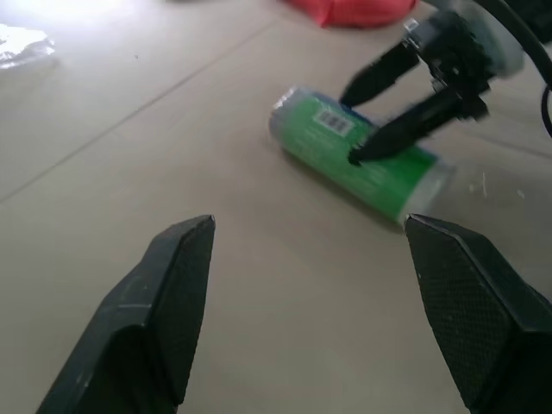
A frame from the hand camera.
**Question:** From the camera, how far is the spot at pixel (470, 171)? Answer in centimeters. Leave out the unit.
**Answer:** 29.7

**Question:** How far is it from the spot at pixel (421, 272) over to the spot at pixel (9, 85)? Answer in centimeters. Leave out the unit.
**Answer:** 44.7

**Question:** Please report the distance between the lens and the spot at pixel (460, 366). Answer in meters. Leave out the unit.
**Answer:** 0.071

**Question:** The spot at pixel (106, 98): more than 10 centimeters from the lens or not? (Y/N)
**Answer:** Y

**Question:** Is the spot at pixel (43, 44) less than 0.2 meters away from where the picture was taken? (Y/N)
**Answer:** N

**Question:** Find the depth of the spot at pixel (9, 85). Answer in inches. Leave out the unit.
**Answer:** 14.2

